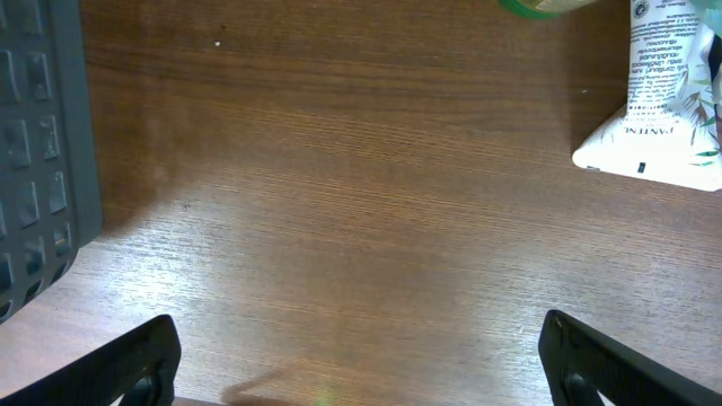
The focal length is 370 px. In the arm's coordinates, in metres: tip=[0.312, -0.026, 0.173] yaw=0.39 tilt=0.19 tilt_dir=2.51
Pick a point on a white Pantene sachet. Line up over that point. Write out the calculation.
White Pantene sachet: at (656, 144)
Going straight down, the gripper lands at: (385, 177)
Error right in the image ≈ 0.150 m
Error up in the image ≈ 0.034 m
Image right, in the arm's axes = (cos(yaw), sin(yaw)) = (cos(0.39), sin(0.39)) = (0.925, 0.380)
Image up, in the arm's axes = (-sin(yaw), cos(yaw)) = (-0.380, 0.925)
Move = error right × image right + error up × image up = 0.150 × (0.925, 0.380) + 0.034 × (-0.380, 0.925) = (0.126, 0.088) m
Goal = tip + move = (0.312, -0.026) + (0.126, 0.088) = (0.438, 0.062) m
Length of the move = √(0.126² + 0.088²) = 0.154 m
Lined up before the move (within 0.02 m)? 0.154 ≥ 0.02, so no
